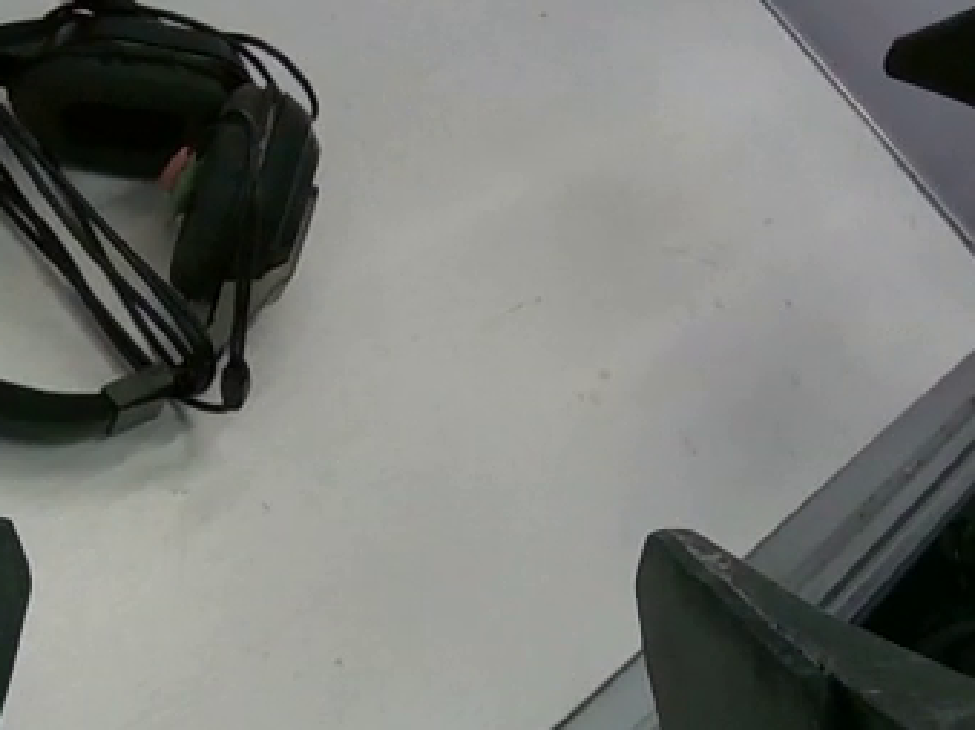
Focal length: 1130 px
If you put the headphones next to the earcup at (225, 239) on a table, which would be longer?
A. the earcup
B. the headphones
B
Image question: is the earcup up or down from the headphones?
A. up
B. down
B
